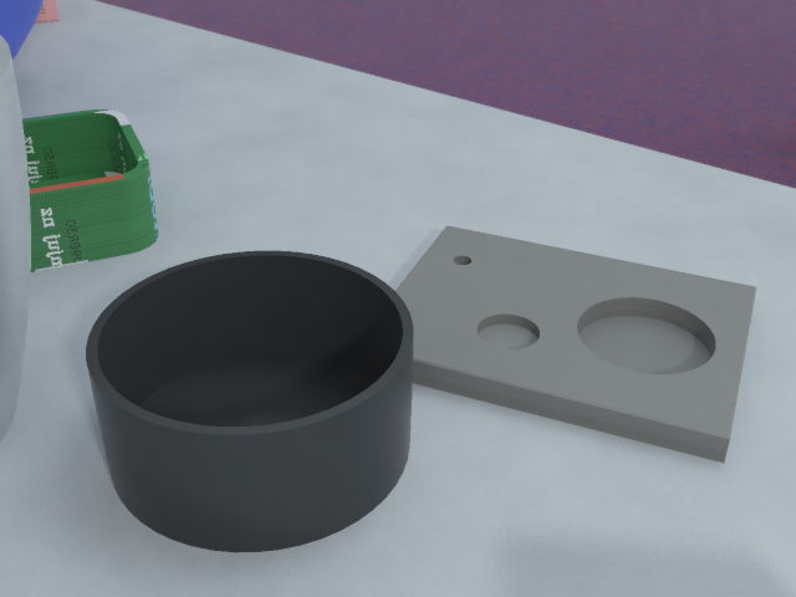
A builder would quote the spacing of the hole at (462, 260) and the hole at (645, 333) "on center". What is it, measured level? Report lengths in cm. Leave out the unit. 6.8
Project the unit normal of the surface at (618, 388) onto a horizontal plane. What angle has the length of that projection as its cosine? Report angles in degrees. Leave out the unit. 90
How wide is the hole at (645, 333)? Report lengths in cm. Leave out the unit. 4.1
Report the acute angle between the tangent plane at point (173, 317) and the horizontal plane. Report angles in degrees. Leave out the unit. 90
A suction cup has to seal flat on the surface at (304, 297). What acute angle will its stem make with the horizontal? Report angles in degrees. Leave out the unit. 0
